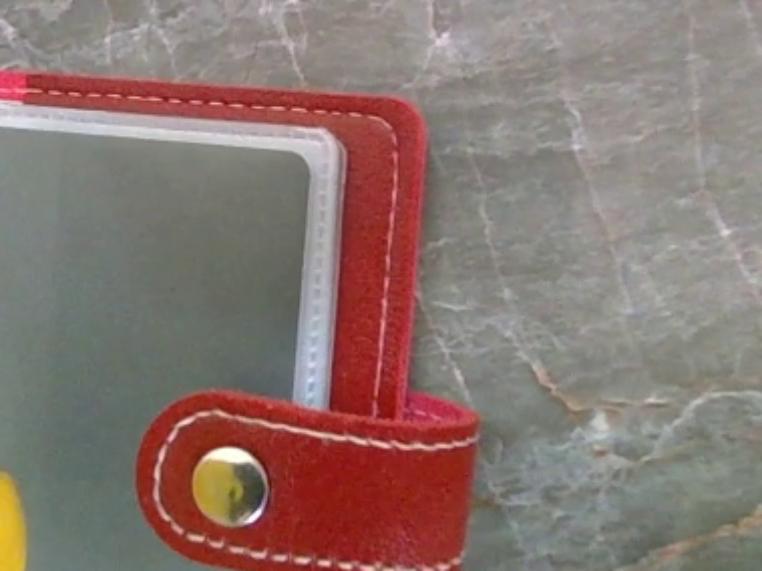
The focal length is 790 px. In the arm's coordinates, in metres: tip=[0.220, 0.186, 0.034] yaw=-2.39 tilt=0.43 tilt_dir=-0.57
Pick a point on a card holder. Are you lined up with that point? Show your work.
Card holder: pixel (246, 322)
Going straight down, the gripper lands at: (411, 498)
Gap right in the picture ≈ -0.024 m
Gap up in the picture ≈ 0.020 m
Picture right, in the arm's axes = (cos(yaw), sin(yaw)) = (cos(-2.39), sin(-2.39)) = (-0.731, -0.683)
Picture up, in the arm's axes = (-sin(yaw), cos(yaw)) = (0.683, -0.731)
Move = gap right × picture right + gap up × picture up = -0.024 × (-0.731, -0.683) + 0.020 × (0.683, -0.731) = (0.031, 0.002) m
Target = tip + move = (0.220, 0.186) + (0.031, 0.002) = (0.251, 0.188) m
Length of the move = √(0.031² + 0.002²) = 0.031 m
Lined up (within 0.02 m)? 0.031 ≥ 0.02, so no
